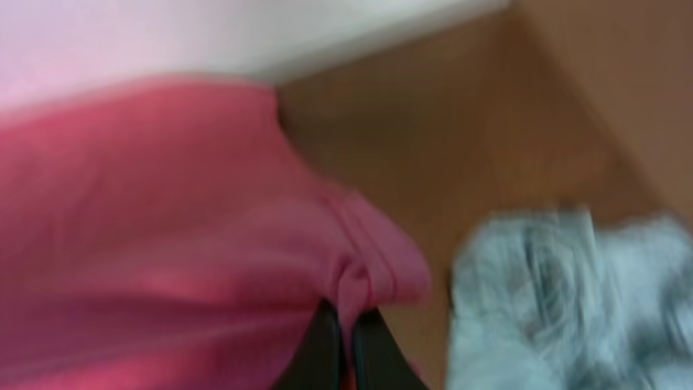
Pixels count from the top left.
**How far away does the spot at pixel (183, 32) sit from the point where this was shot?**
That's 15.9in.

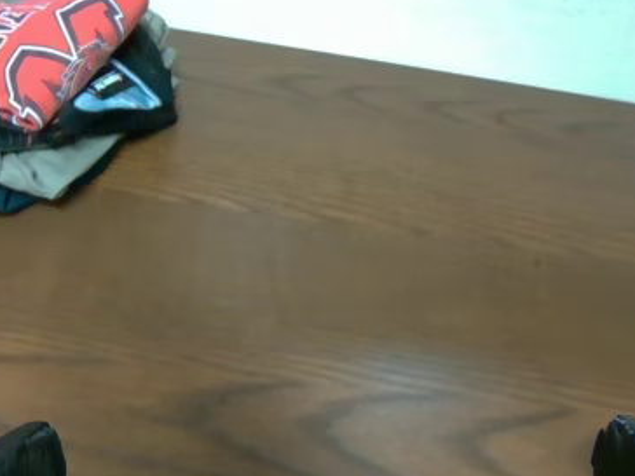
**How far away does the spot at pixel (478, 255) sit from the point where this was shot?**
That's 22.0in.

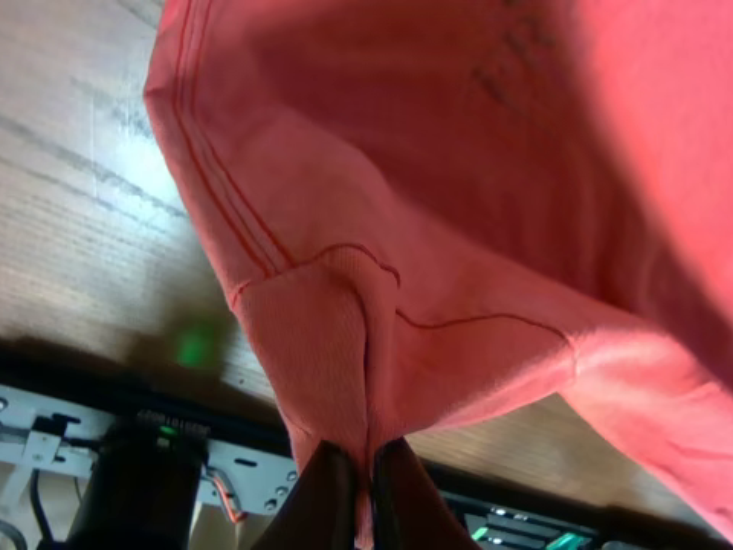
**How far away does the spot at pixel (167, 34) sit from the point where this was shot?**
That's 7.8in.

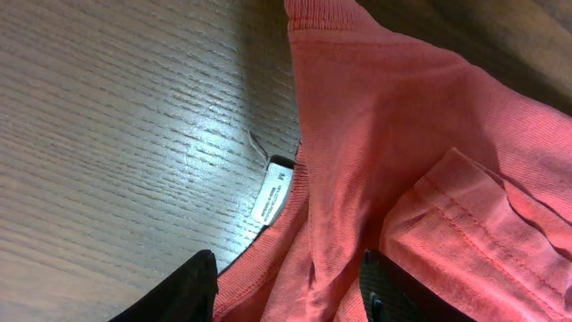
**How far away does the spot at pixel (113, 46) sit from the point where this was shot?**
That's 4.1in.

